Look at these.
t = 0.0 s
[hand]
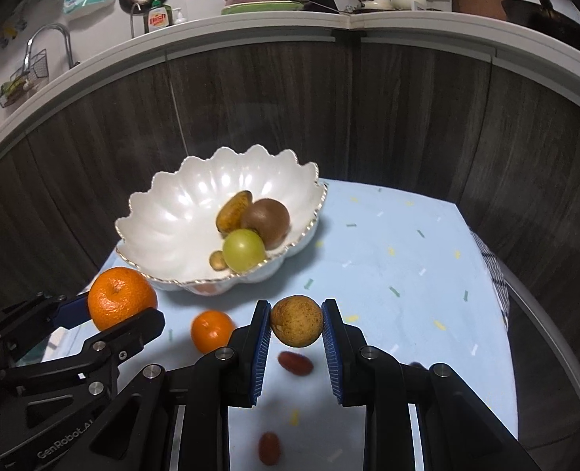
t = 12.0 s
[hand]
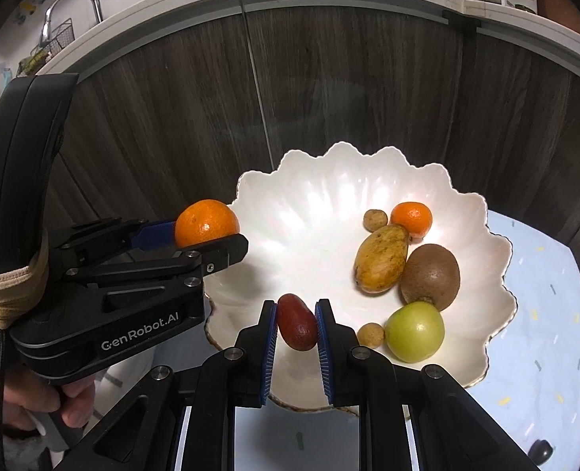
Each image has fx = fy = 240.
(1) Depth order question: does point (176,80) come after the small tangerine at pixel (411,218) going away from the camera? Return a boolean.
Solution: true
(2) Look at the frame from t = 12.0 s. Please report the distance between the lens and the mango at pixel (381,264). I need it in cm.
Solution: about 19.3 centimetres
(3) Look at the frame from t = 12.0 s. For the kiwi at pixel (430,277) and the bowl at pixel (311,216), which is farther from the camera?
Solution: the bowl
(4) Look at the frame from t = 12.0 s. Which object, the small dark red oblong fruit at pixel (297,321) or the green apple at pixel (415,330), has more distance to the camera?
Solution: the green apple
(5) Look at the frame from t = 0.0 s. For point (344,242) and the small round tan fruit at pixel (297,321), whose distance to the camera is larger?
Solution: point (344,242)
